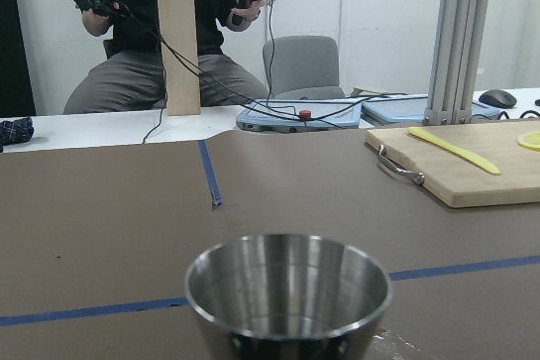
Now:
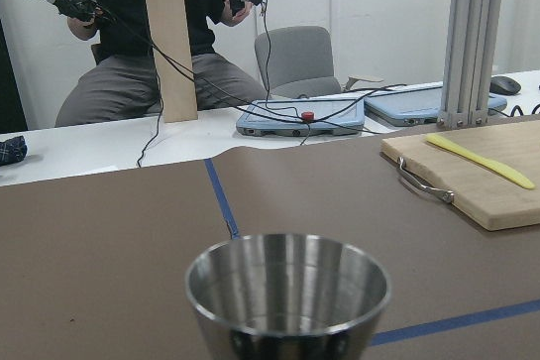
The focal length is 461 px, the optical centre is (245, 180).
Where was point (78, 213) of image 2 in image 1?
[75, 177]
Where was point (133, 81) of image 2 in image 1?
[141, 76]
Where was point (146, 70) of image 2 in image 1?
[154, 66]
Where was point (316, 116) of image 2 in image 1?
[313, 115]
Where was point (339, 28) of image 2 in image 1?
[347, 40]
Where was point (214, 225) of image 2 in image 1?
[200, 193]
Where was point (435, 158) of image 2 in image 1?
[413, 146]
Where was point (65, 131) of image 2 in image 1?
[72, 118]
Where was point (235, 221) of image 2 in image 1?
[219, 190]
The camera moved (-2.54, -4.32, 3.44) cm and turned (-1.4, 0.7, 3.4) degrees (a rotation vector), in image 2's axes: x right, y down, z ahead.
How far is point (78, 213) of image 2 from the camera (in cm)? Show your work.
In image 1: (75, 177)
Lens distortion: small
With the camera's turn undone = (75, 177) rotated by (1.4, -0.7, -3.4) degrees = (68, 176)
Parallax in y = 176 - 213 = -37 px
Pixels from centre = 176 - 180 = -4 px
Depth = (focal length * move down - pixels from centre * move ahead) / parallax = (461 * (-4.32) - (-4) * 3.44) / (-37) = (-1991.52 - (-13.76)) / (-37) = -1977.76 / (-37) = 53.5 cm
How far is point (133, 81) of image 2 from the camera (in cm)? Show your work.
In image 1: (141, 76)
Lens distortion: small
With the camera's turn undone = (141, 76) rotated by (1.4, -0.7, -3.4) degrees = (128, 70)
Parallax in y = 70 - 81 = -11 px
Pixels from centre = 70 - 180 = -110 px
Depth = (focal length * move down - pixels from centre * move ahead) / parallax = (461 * (-4.32) - (-110) * 3.44) / (-11) = (-1991.52 - (-378.4)) / (-11) = -1613.12 / (-11) = 146.6 cm
